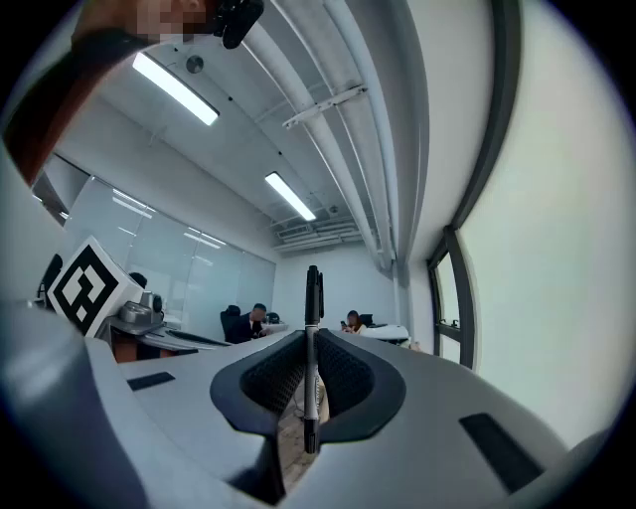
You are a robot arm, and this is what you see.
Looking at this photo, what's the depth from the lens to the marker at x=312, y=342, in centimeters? 10.3 cm
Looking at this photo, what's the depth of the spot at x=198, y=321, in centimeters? 224.8 cm
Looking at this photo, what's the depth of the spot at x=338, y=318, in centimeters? 314.0 cm
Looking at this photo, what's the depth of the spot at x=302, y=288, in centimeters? 374.3 cm
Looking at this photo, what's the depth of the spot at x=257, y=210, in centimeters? 371.9 cm
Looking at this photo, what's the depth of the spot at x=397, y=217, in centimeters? 145.9 cm
